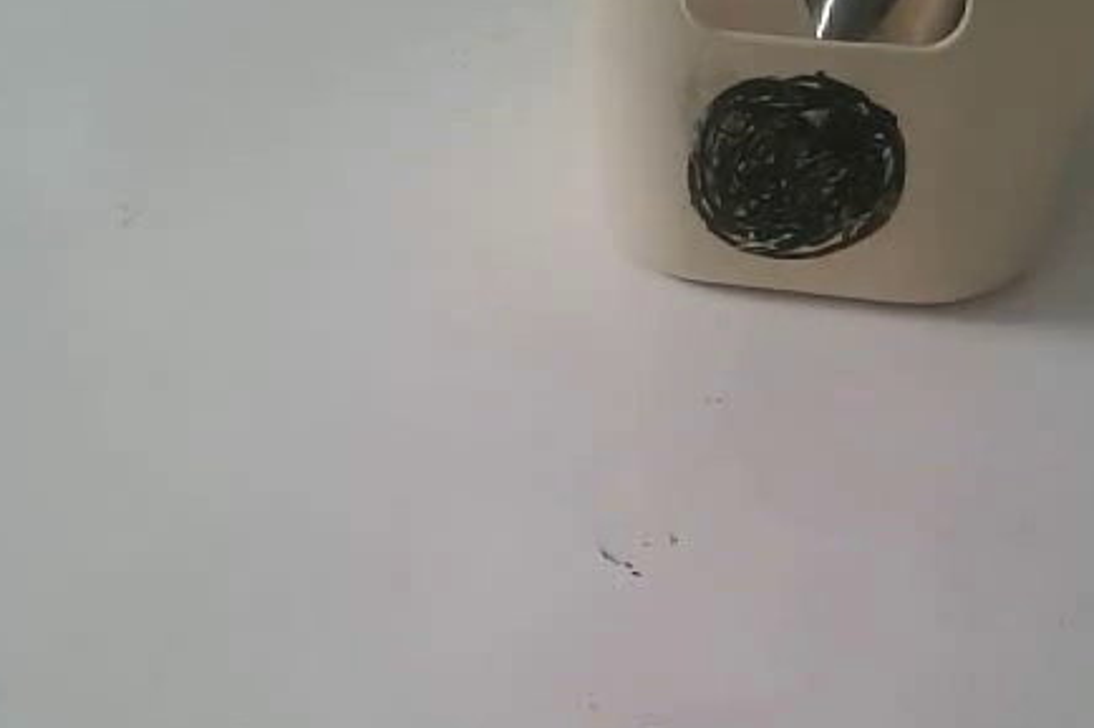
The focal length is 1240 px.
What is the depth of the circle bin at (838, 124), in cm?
38.4
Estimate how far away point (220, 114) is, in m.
0.53
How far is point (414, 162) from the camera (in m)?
0.50
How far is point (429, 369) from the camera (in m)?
0.40
